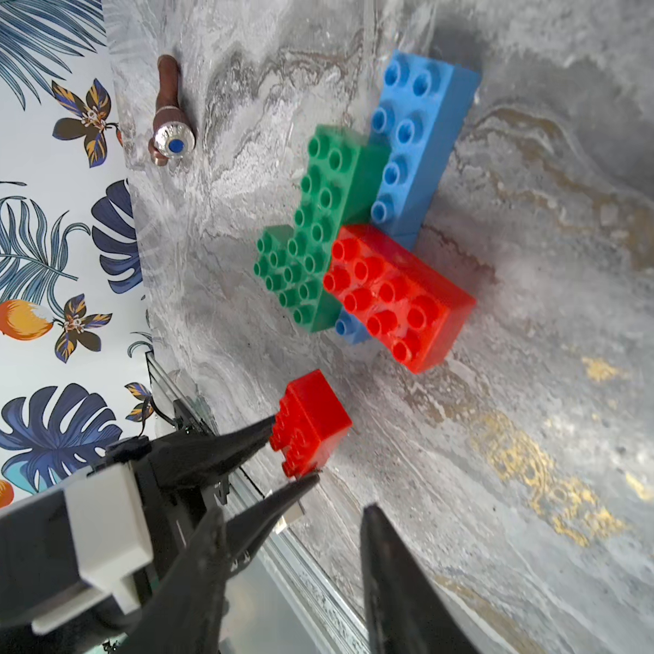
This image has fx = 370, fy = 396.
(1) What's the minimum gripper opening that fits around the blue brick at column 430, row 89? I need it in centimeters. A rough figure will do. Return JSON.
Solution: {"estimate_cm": 4}
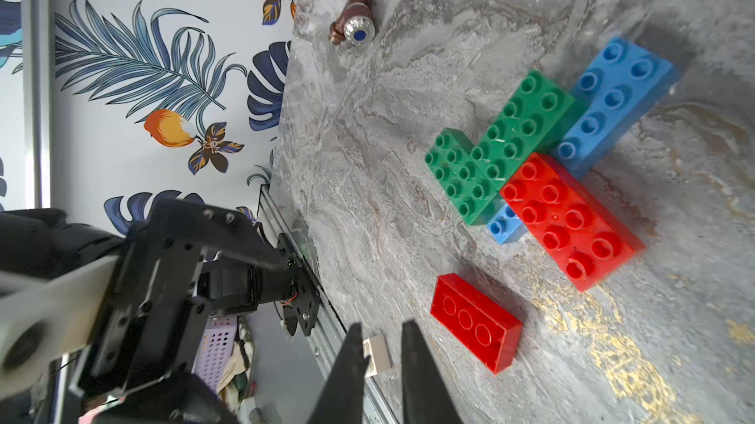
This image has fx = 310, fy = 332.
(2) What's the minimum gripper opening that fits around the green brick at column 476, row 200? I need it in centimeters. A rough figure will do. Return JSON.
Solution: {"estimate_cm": 3}
